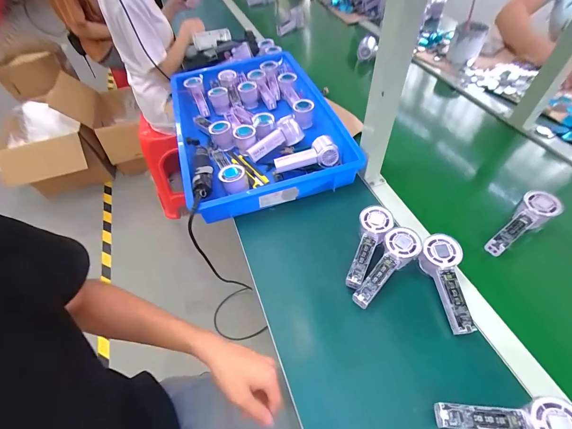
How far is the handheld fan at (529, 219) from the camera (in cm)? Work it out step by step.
Edge pixels: (484, 248), (558, 197)
Physical size ≈ 16.2 cm
Size in pixels = √((558 - 484)² + (248 - 197)²) = 90 px
Focal length ≈ 290 px
Depth = focal length · physical size / size in pixels = 290 · 16.2 / 90 = 52.2 cm
